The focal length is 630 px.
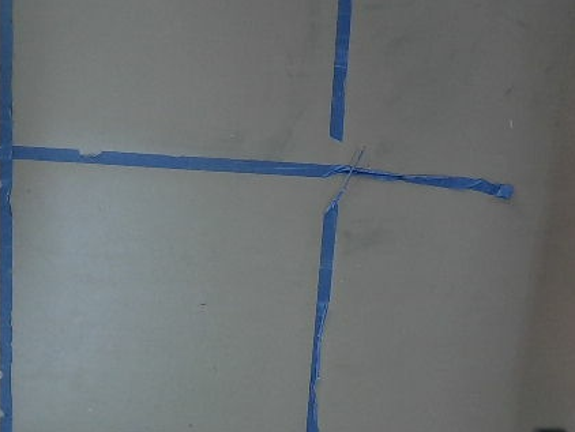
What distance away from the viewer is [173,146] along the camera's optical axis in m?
0.47

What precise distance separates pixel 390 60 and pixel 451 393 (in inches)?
10.31

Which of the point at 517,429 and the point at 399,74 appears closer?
the point at 399,74

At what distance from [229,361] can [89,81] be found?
23.6 centimetres

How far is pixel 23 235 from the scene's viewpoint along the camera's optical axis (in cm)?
47.5

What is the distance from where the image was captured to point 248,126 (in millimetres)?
463

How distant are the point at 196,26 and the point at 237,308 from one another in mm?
211

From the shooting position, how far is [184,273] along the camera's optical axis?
0.48 meters

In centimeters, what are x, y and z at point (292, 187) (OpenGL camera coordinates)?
(0.4, 2.1, -47.1)

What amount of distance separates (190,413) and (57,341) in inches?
4.62

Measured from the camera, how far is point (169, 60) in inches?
17.92

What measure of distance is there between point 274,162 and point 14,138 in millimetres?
191

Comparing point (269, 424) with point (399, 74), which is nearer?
point (399, 74)

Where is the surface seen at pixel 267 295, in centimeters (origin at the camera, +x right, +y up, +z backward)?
(-1.5, -6.1, -48.5)

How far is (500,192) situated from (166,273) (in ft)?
0.85

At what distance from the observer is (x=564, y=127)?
18.34 inches

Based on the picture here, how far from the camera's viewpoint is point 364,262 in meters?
0.48

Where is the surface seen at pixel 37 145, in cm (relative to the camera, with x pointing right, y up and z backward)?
(-18.3, 5.2, -46.4)

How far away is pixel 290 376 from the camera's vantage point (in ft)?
1.63

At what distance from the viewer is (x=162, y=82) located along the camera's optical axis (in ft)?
1.50

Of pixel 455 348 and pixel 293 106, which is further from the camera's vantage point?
pixel 455 348
